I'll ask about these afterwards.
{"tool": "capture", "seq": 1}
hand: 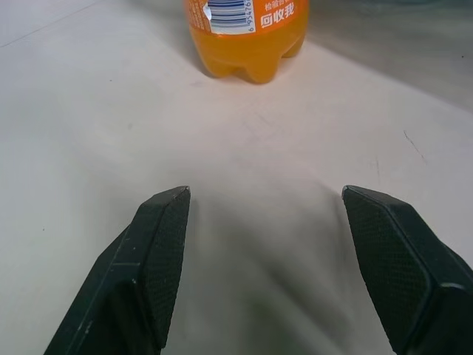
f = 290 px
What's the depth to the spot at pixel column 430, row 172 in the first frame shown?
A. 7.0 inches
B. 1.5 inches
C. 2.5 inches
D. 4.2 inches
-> D. 4.2 inches
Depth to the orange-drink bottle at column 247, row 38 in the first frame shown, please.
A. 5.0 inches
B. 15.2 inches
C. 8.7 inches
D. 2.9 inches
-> A. 5.0 inches
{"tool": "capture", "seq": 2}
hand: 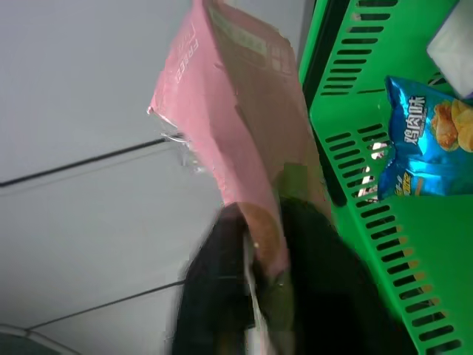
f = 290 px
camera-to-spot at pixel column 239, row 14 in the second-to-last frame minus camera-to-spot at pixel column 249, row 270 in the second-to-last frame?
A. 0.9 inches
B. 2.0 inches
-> A. 0.9 inches
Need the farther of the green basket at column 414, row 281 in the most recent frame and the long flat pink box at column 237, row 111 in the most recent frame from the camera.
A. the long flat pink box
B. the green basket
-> B. the green basket
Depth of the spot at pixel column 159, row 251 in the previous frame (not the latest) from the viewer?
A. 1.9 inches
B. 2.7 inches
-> B. 2.7 inches
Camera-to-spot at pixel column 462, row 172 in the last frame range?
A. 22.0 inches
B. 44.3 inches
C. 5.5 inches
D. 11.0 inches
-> D. 11.0 inches
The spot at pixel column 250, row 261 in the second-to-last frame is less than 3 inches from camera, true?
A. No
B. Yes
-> A. No
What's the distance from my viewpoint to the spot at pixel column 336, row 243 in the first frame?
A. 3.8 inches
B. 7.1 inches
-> A. 3.8 inches
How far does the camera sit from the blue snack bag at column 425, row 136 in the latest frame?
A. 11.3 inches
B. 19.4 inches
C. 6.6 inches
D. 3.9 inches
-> A. 11.3 inches
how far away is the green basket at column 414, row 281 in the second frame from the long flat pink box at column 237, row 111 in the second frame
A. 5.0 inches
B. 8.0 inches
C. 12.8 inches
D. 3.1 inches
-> C. 12.8 inches
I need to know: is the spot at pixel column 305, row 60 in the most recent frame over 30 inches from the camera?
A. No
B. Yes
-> A. No
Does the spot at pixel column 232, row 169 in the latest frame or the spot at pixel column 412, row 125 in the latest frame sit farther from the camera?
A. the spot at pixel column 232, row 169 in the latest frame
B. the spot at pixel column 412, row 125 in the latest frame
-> B. the spot at pixel column 412, row 125 in the latest frame
